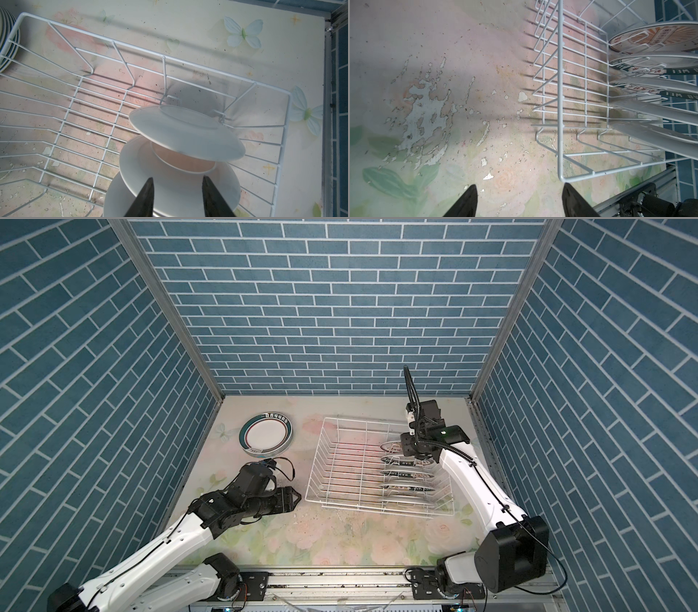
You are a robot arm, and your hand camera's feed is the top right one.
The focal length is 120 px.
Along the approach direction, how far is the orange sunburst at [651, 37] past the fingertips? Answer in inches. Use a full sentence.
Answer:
In the pointing direction, the distance still to close between the jaws and the orange sunburst at [651, 37] is 9.5 inches.
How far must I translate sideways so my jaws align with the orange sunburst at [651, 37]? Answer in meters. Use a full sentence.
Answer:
The horizontal offset in the image from the tool tip to the orange sunburst at [651, 37] is 0.287 meters to the right.
